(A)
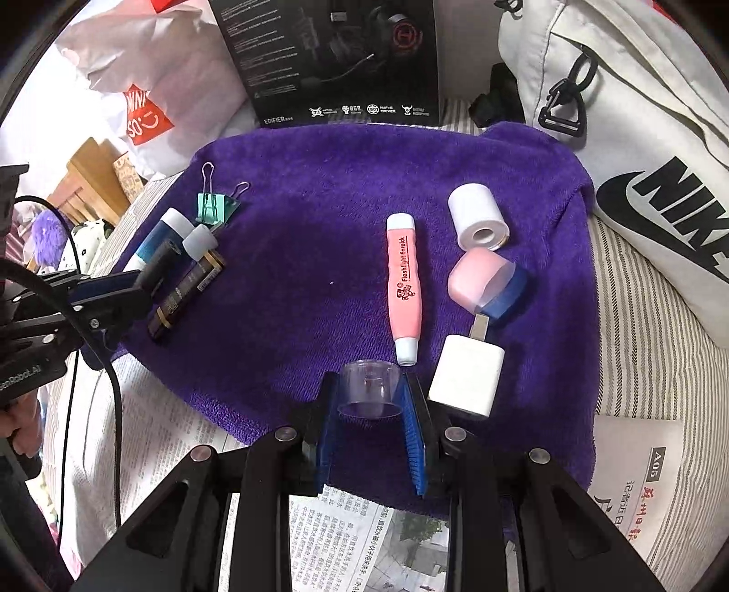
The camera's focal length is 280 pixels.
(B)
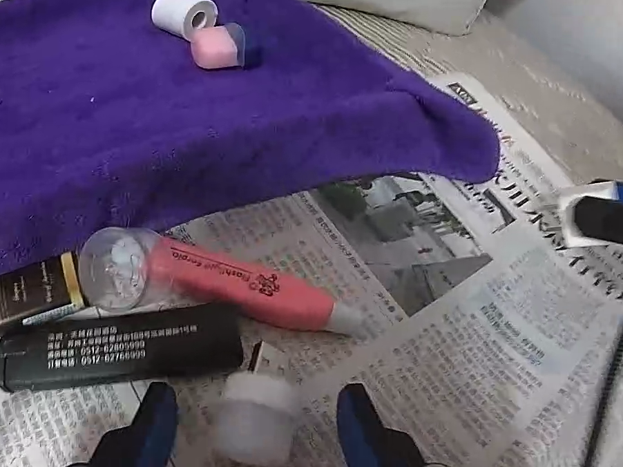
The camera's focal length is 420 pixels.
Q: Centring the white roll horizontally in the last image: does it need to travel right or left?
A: right
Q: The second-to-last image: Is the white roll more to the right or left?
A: right
